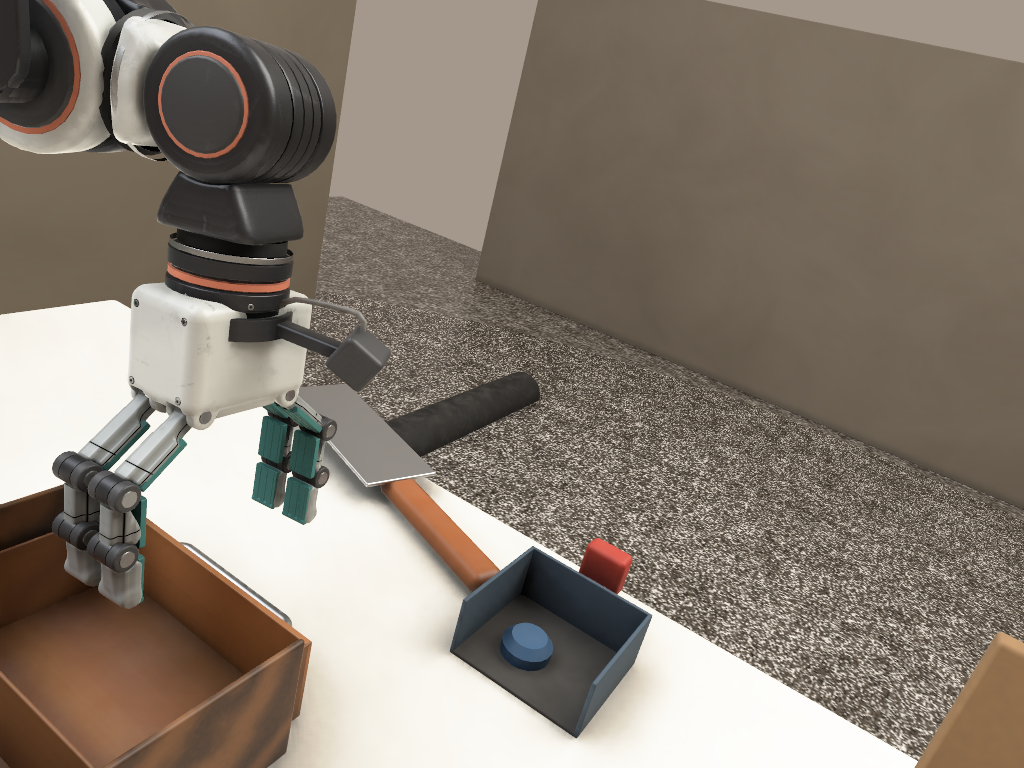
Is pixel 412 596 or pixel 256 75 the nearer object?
pixel 256 75

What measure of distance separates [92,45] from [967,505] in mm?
3099

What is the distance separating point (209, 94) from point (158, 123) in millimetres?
34

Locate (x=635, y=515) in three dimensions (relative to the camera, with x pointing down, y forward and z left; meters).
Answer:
(0.369, 2.157, -0.347)

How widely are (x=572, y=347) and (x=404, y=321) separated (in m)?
0.736

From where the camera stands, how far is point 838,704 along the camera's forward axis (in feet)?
5.369

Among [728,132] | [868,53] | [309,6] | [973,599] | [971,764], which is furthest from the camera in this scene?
[728,132]

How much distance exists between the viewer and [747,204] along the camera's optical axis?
10.328 feet

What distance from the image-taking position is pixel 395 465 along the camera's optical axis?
67.6 cm

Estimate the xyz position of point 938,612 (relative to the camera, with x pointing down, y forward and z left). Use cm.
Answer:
(61.5, 206.7, -114.8)

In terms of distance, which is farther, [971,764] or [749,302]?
[749,302]

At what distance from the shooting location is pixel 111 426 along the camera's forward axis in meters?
0.398

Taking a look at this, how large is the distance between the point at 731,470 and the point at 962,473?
3.473 feet

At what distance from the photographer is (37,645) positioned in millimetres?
436

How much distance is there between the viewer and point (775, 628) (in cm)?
183.0

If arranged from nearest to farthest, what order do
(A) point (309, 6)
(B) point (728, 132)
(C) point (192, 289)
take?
(C) point (192, 289) → (A) point (309, 6) → (B) point (728, 132)

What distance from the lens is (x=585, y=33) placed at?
3351mm

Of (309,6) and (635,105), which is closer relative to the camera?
(309,6)

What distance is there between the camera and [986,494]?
291.8 centimetres

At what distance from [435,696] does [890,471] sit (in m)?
2.842

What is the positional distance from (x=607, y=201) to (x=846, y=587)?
2.012 m

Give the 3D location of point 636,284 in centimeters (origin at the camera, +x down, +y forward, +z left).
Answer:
(-45.1, 348.0, -56.4)

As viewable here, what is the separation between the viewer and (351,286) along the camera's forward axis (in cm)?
338.4
